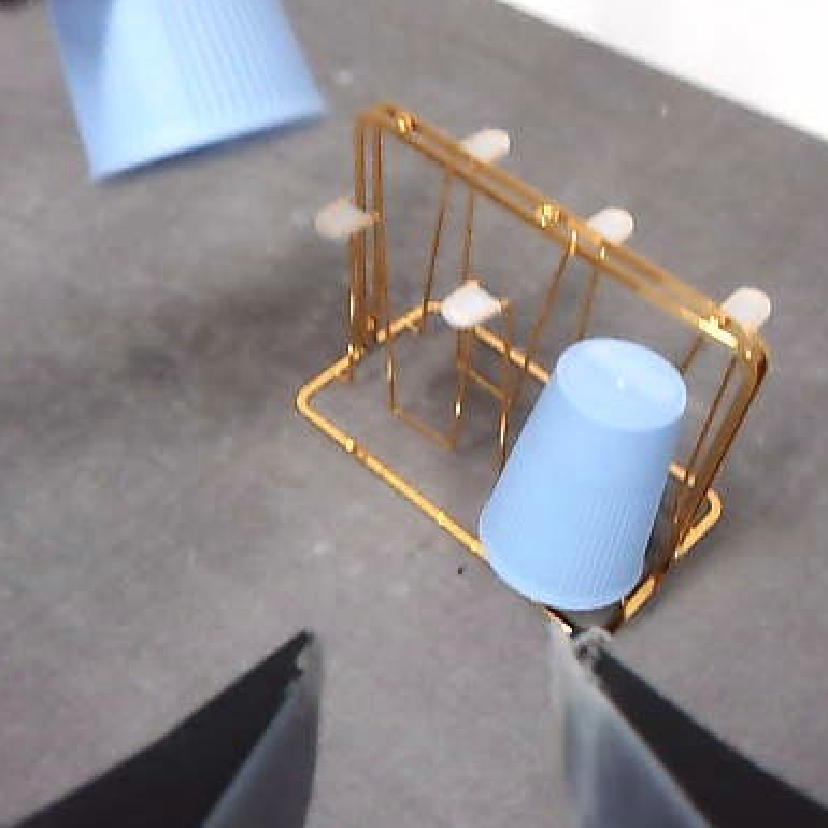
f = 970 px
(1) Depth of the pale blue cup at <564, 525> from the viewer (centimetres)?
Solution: ~42.1 centimetres
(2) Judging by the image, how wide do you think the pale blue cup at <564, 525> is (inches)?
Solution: ~2.7 inches
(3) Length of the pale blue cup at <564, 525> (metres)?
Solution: ~0.124 metres
